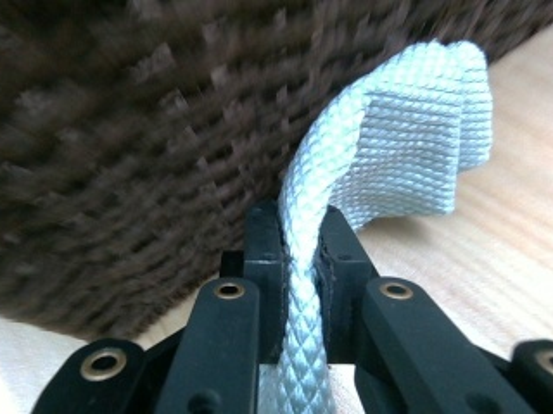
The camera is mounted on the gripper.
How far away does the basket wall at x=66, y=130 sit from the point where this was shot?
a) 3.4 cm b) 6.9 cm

b) 6.9 cm

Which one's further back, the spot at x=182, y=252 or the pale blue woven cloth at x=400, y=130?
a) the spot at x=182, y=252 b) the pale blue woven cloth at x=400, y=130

a) the spot at x=182, y=252

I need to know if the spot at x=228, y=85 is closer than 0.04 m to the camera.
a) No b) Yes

a) No

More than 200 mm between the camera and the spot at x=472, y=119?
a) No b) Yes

a) No

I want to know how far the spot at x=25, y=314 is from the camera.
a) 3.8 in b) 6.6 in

a) 3.8 in

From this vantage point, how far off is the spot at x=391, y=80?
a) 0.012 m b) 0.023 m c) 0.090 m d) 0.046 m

c) 0.090 m

